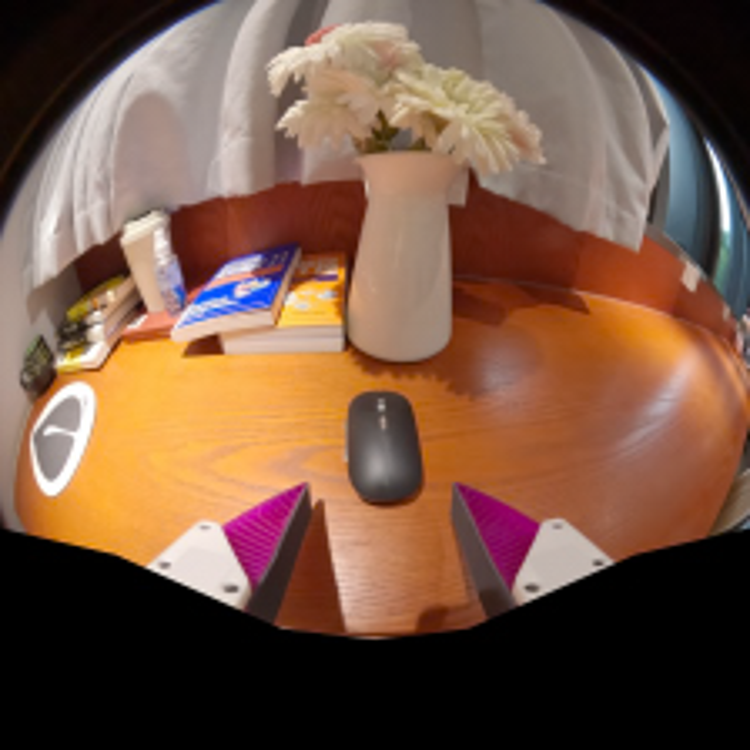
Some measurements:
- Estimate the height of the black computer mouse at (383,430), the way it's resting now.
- It's 1.2in tall.
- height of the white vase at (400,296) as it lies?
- It's 8.4in tall.
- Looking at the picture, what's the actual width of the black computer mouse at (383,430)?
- The black computer mouse at (383,430): about 2.1in.
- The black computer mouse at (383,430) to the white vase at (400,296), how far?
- Around 5.3in.
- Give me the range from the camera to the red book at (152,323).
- 13.8in, roughly.
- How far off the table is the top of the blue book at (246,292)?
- It reaches 2.5in.
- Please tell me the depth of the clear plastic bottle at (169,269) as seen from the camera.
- 12.2in or so.
